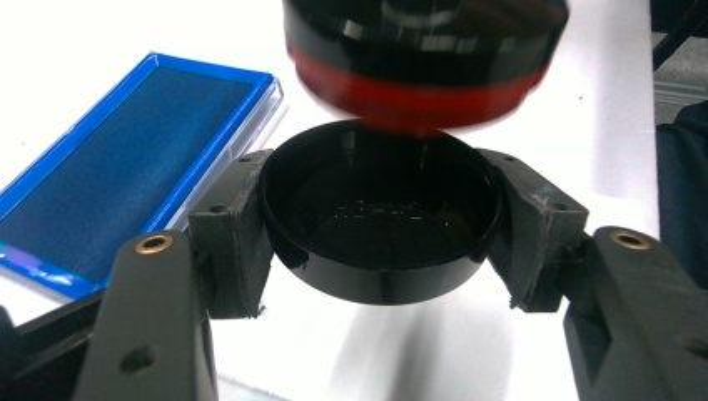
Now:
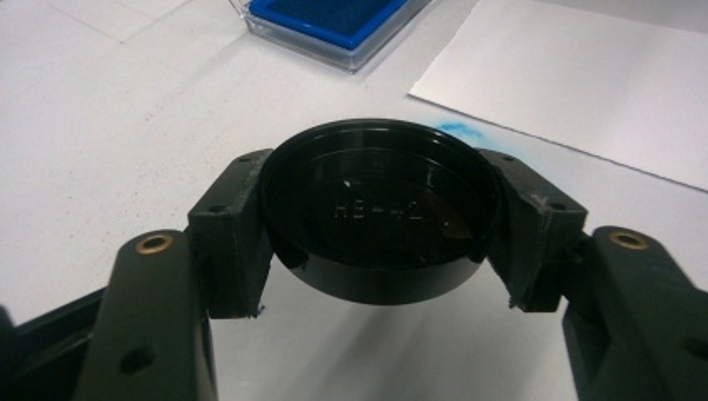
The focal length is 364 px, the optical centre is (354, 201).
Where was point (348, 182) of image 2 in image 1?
moved
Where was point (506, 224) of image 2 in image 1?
on the gripper
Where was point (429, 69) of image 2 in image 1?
hidden
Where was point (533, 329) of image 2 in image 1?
out of view
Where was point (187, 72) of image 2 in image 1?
out of view
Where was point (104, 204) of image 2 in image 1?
out of view
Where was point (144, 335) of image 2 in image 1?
on the gripper
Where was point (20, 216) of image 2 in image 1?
out of view
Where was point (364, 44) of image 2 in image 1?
hidden
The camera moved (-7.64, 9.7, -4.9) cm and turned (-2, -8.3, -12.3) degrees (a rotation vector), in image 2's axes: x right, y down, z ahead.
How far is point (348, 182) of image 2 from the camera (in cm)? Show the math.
In image 1: it moved, so can't triangulate
Estimated depth ≈ 10.7 cm
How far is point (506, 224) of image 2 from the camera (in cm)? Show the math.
In image 1: it moves with the camera, so can't triangulate
Estimated depth ≈ 8.8 cm
